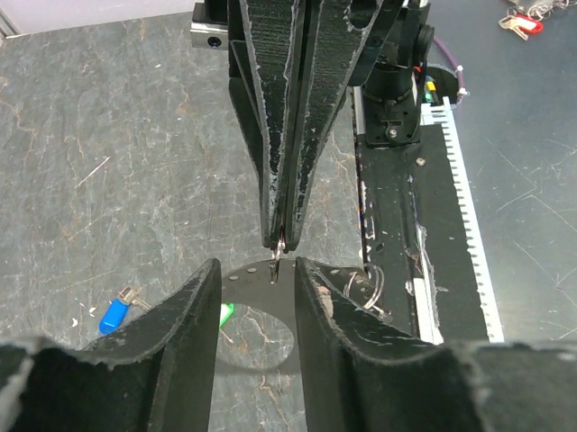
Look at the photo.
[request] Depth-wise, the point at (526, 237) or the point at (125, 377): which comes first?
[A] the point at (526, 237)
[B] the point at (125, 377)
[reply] [B] the point at (125, 377)
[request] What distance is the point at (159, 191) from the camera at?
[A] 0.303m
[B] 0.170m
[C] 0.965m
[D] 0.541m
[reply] [D] 0.541m
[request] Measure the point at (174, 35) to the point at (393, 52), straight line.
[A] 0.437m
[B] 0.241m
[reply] [A] 0.437m
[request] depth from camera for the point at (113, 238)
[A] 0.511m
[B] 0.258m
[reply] [A] 0.511m
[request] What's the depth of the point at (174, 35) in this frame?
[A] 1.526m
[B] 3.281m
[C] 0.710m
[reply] [C] 0.710m
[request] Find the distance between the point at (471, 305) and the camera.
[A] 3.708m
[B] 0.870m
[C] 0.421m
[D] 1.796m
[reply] [C] 0.421m
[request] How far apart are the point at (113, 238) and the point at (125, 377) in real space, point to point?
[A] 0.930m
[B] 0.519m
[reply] [B] 0.519m
